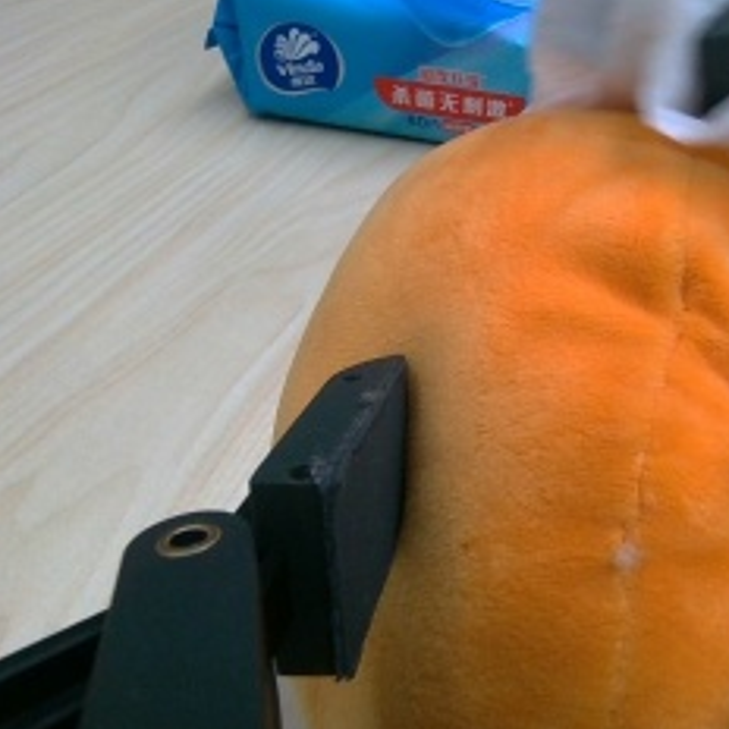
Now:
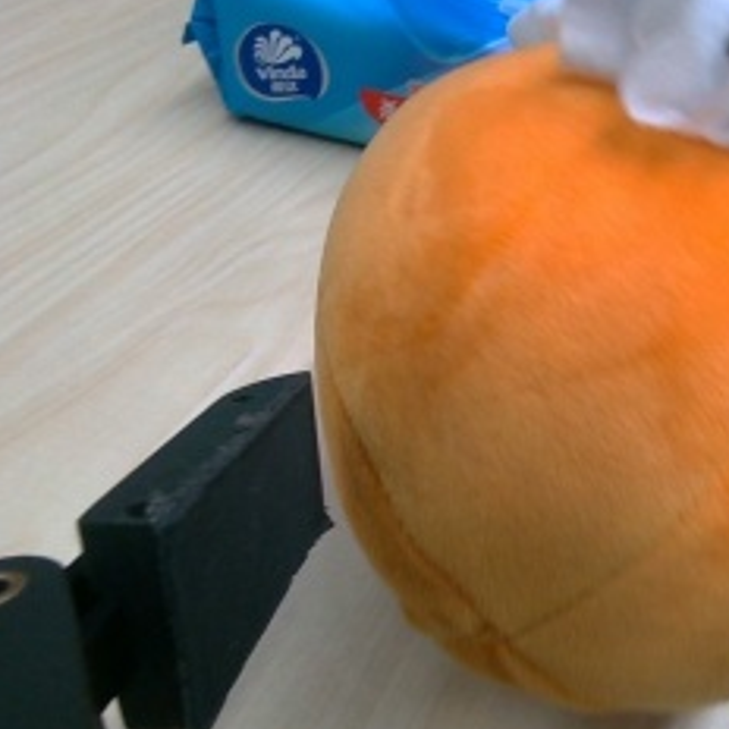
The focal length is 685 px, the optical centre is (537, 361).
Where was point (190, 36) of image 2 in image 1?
[211, 41]
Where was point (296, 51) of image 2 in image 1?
[314, 47]
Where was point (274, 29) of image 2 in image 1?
[293, 28]
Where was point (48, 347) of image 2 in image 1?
[122, 313]
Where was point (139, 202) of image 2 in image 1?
[180, 191]
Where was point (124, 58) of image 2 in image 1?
[142, 70]
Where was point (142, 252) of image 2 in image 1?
[192, 232]
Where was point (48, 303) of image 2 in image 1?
[115, 277]
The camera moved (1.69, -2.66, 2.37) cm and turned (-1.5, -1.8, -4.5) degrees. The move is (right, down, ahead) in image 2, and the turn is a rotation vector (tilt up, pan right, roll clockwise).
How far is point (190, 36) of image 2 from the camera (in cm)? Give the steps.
Match in image 1: (211, 41)
Lens distortion: small
With the camera's turn undone = (211, 41) rotated by (1.5, 1.8, 4.5) degrees = (260, 0)
Shift in x = 260 - 190 = 70 px
Pixels from centre = 260 - 537 = -277 px
Depth = (focal length · move right - pixels from centre · move ahead) / shift = (685 · 1.69 - (-277) · 2.37) / 70 = (1157.65 - (-656.49)) / 70 = 1814.14 / 70 = 25.9 cm
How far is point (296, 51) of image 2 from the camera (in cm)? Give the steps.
Match in image 1: (314, 47)
Lens distortion: small
With the camera's turn undone = (314, 47) rotated by (1.5, 1.8, 4.5) degrees = (361, 12)
Shift in x = 361 - 296 = 65 px
Pixels from centre = 361 - 537 = -176 px
Depth = (focal length · move right - pixels from centre · move ahead) / shift = (685 · 1.69 - (-176) · 2.37) / 65 = (1157.65 - (-417.12)) / 65 = 1574.77 / 65 = 24.2 cm
